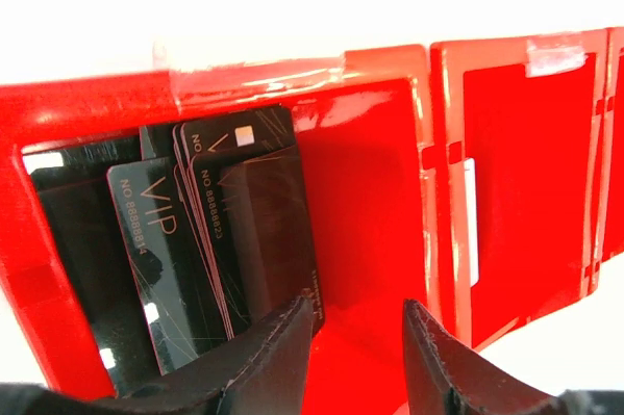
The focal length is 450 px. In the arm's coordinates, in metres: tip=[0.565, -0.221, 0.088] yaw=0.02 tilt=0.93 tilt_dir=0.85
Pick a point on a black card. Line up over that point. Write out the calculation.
Black card: pixel (183, 317)
Spot straight below the gripper: (278, 273)
Error right in the picture ~ -0.037 m
Error up in the picture ~ -0.011 m
Picture right, in the arm's axes = (cos(yaw), sin(yaw)) = (cos(0.02), sin(0.02)) = (1.000, 0.020)
Picture up, in the arm's axes = (-sin(yaw), cos(yaw)) = (-0.020, 1.000)
Move = error right * picture right + error up * picture up = -0.037 * (1.000, 0.020) + (-0.011) * (-0.020, 1.000) = (-0.037, -0.012) m
New position = tip + move = (0.565, -0.221) + (-0.037, -0.012) = (0.528, -0.233) m
Length of the move = sqrt((-0.037)**2 + (-0.012)**2) = 0.039 m
Lined up before moving (within 0.02 m)? 0.039 >= 0.02, so no
